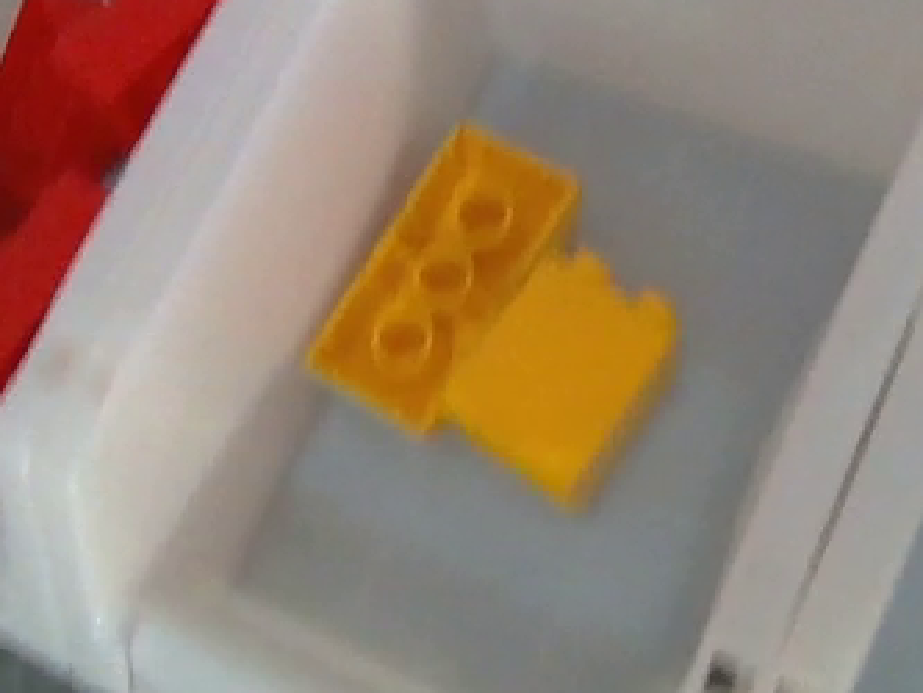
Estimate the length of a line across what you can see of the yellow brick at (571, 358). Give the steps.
Actual size ~ 4.1 cm
Edges: (503, 461), (618, 288)
Apparent size = sqrt((618 - 503)**2 + (461 - 288)**2) = 208 px
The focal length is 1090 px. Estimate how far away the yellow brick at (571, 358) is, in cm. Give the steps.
Depth = focal length * actual size / apparent size = 1090 * 4.1 / 208 = 21.5 cm
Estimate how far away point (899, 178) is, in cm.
16.6
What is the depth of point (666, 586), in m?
0.230
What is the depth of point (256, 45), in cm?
19.2
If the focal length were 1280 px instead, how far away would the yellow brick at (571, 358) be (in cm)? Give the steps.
Depth = focal length * actual size / apparent size = 1280 * 4.1 / 208 = 25.2 cm
